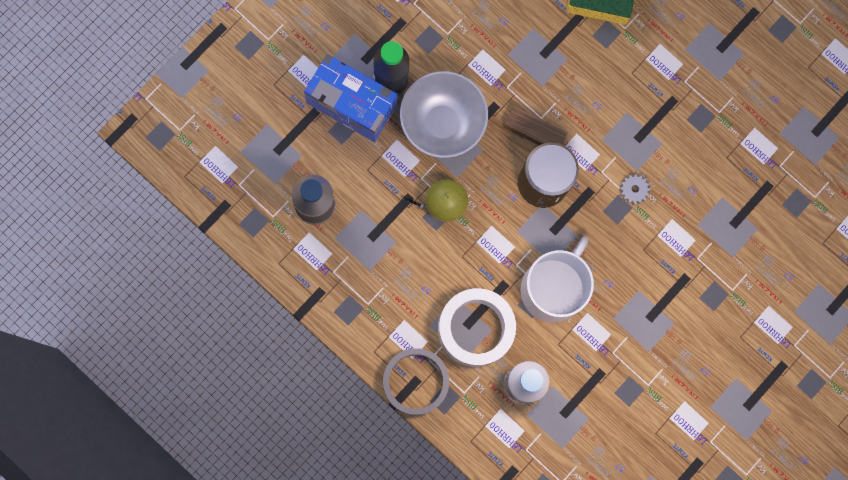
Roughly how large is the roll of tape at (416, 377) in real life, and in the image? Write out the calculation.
Actual span ≈ 9.2 cm
Endpoints: (416, 348), (416, 414)
Span in the image = 414 - 348 = 66 px
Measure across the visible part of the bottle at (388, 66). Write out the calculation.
Actual span ≈ 4.8 cm
Endpoints: (373, 65), (408, 69)
Span in the image = √((408 - 373)² + (69 - 65)²) = 35 px
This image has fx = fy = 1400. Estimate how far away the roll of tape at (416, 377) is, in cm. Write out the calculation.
Depth = focal length × actual span / span in the image = 1400 × 9.2 / 66 = 195.2 cm
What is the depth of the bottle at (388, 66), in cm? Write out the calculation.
Depth = focal length × actual span / span in the image = 1400 × 4.8 / 35 = 192.0 cm
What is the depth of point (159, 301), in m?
2.884
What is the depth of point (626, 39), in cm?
206.6
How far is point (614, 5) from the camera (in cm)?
203.2
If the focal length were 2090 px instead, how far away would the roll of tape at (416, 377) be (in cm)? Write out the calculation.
Depth = focal length × actual span / span in the image = 2090 × 9.2 / 66 = 291.3 cm
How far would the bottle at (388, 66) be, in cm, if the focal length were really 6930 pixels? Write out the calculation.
Depth = focal length × actual span / span in the image = 6930 × 4.8 / 35 = 950.4 cm
